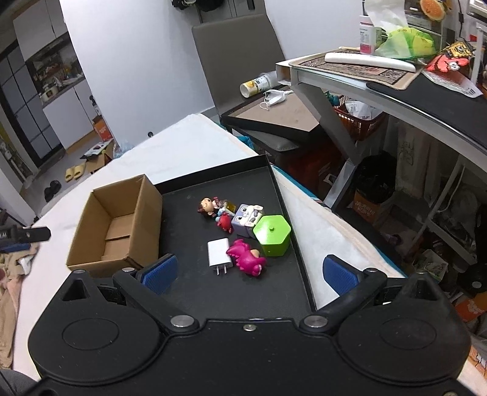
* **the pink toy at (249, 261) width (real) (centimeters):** 3
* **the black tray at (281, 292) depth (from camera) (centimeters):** 32
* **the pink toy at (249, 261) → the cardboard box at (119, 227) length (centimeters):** 32
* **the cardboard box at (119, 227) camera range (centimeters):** 45
